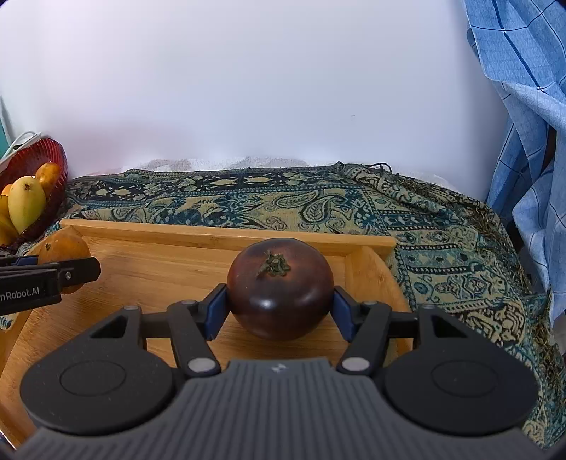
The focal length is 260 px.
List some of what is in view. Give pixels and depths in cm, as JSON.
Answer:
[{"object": "dark tomato", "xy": [279, 288], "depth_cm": 11.6}]

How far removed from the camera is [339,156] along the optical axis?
43.4 cm

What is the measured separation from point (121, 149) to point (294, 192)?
38.2 centimetres

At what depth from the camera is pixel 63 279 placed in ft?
0.40

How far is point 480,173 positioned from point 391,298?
446mm

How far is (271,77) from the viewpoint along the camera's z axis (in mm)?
364

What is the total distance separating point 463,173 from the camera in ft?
1.37

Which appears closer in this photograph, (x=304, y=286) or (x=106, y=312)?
(x=304, y=286)

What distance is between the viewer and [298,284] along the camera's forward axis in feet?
0.39

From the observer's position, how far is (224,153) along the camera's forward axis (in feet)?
1.47

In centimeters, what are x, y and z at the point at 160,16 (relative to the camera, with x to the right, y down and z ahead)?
(-19.4, -33.9, 29.5)

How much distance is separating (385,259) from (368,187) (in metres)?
0.15

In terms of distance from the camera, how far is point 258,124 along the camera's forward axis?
413 millimetres

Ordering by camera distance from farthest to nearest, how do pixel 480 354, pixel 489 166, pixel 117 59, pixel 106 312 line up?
1. pixel 489 166
2. pixel 117 59
3. pixel 106 312
4. pixel 480 354

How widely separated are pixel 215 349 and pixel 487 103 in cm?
54.0

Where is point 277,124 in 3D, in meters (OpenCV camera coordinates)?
(-0.002, -0.165, 0.410)

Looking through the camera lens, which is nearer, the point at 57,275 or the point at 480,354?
the point at 480,354

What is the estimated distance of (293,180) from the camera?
0.35m
